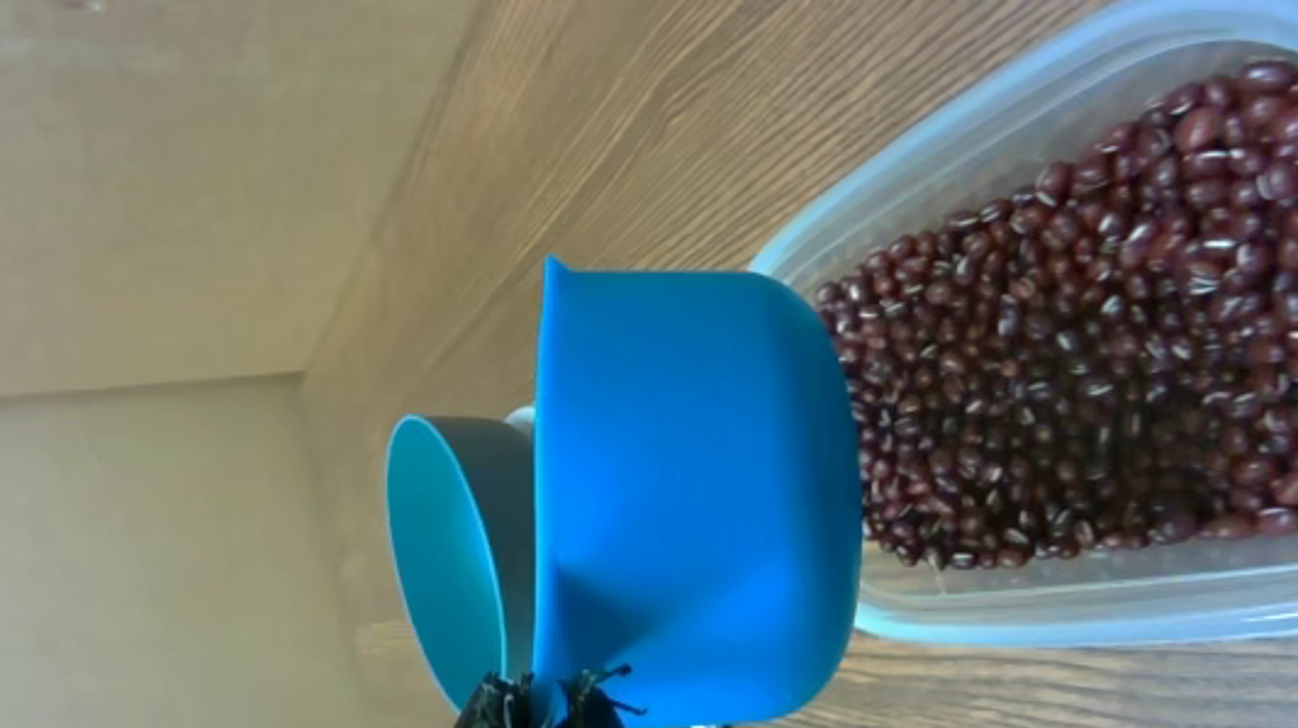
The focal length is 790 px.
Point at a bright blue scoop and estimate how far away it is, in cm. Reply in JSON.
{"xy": [695, 424], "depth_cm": 10.9}
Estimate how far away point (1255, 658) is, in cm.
19.6
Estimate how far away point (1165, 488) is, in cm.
17.9
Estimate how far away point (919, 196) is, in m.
0.193
